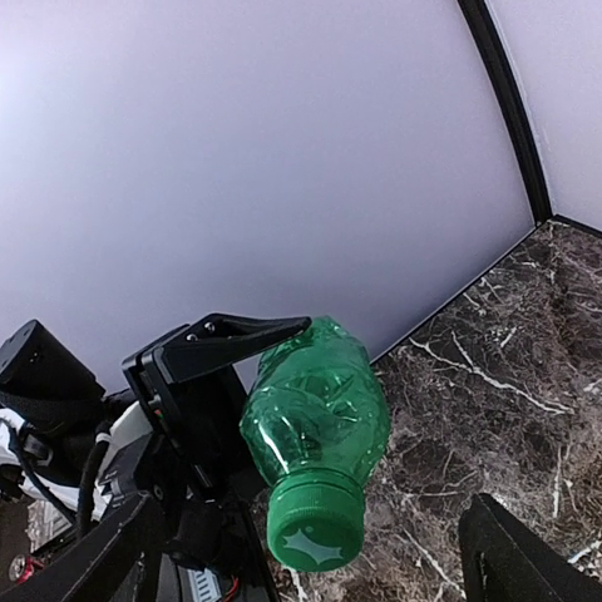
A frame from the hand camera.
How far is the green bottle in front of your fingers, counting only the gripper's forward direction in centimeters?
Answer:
5.4 cm
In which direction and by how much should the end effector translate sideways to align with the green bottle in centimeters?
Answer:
0.1 cm right
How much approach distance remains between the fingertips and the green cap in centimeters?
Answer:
1.4 cm
